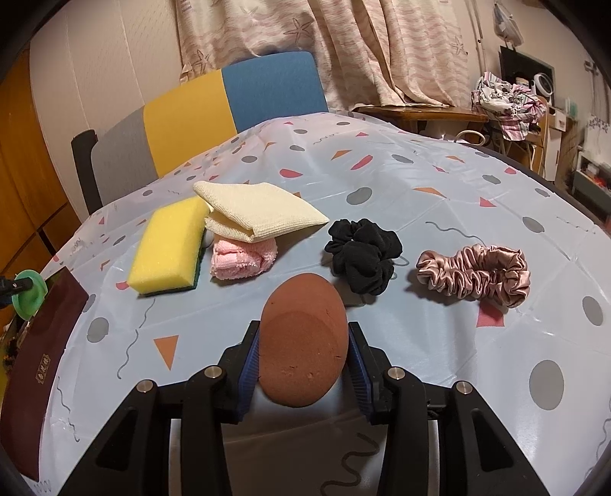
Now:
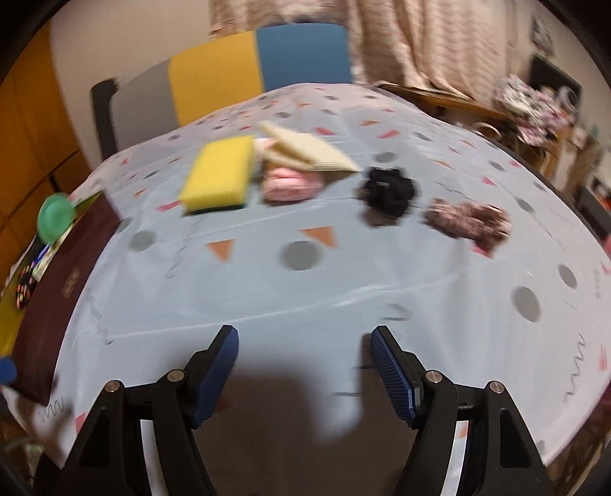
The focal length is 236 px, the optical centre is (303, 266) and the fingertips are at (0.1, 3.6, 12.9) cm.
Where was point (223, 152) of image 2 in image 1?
[169, 222]
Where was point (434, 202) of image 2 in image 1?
[423, 259]
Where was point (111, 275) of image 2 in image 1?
[75, 365]
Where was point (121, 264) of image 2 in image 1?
[82, 355]
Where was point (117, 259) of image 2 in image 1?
[80, 347]
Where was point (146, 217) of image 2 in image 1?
[103, 300]
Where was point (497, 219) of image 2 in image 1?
[510, 268]
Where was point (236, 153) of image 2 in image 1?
[182, 222]
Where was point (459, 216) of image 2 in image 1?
[457, 271]
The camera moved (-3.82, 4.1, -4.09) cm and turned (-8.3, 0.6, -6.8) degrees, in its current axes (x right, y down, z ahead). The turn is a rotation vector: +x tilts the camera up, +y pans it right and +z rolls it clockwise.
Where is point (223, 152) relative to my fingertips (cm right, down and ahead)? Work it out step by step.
Same point in image 1: (169, 222)
Lens distortion: too large to triangulate
Estimated depth ≈ 23.7 cm
Right of the camera ≈ -9.2 cm
Down from the camera ≈ -13.1 cm
Offset = (right, down, depth) − fingertips = (-9.2, -13.1, 23.7) − (0.1, 3.6, 12.9) = (-9.3, -16.7, 10.8) cm
Between the fingers? no
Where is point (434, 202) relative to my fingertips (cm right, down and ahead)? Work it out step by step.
Same point in image 1: (423, 259)
Lens distortion: too large to triangulate
Estimated depth ≈ 17.7 cm
Right of the camera ≈ 11.4 cm
Down from the camera ≈ -5.5 cm
Offset = (right, down, depth) − fingertips = (11.4, -5.5, 17.7) − (0.1, 3.6, 12.9) = (11.3, -9.1, 4.8) cm
Between the fingers? no
